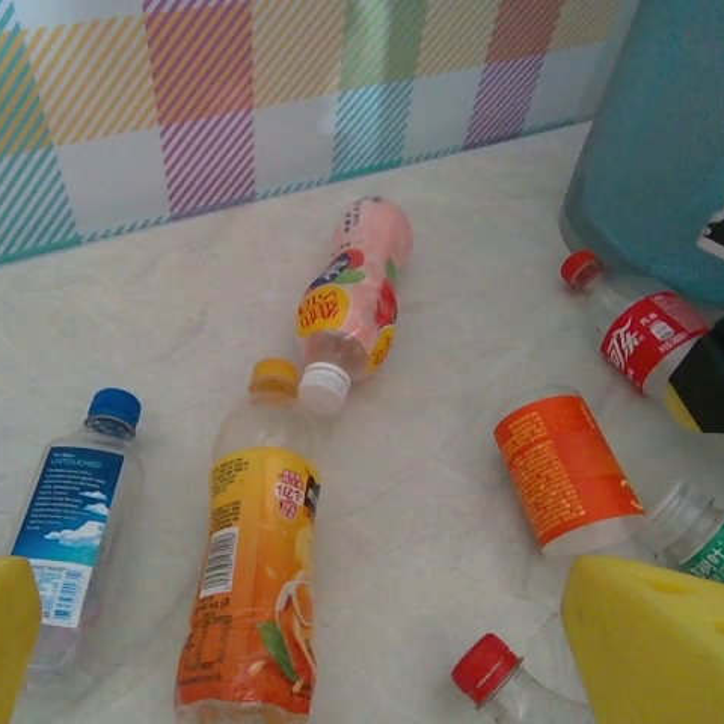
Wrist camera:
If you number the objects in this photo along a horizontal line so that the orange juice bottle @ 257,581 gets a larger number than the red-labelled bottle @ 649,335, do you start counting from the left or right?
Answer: Right
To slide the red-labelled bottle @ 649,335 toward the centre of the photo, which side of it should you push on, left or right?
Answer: Right
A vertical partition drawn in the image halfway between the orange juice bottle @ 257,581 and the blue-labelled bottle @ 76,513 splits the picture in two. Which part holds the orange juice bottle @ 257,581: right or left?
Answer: Right
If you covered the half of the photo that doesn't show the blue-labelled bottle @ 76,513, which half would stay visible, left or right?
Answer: Left
